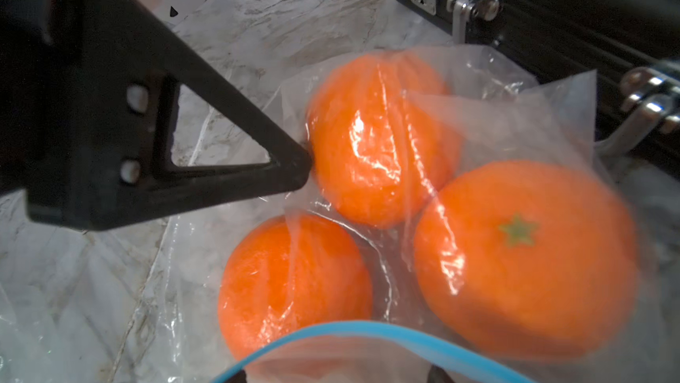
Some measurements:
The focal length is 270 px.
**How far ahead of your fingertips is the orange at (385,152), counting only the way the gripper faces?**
0.050 m

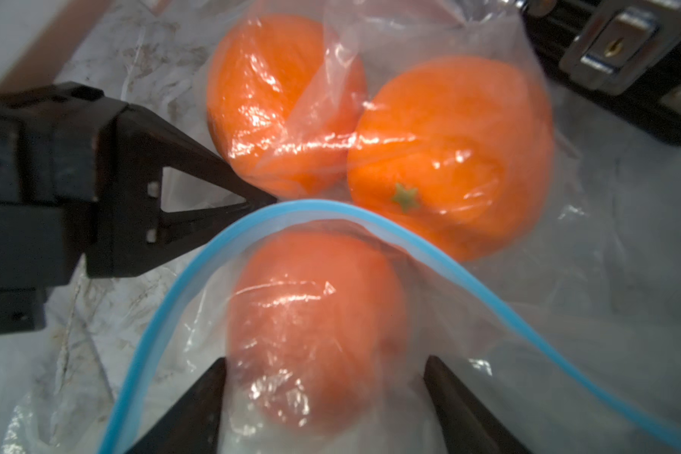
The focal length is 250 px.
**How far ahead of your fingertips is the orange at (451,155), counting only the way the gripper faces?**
0.029 m

